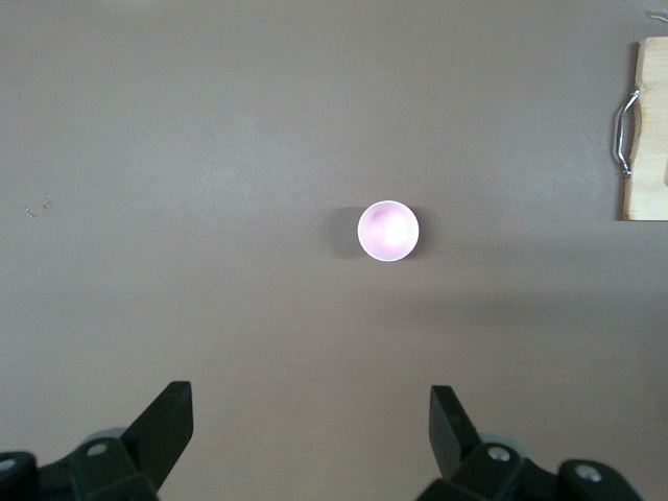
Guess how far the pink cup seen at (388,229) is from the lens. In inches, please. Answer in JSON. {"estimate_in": 22.6}
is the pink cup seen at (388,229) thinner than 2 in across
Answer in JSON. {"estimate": false}
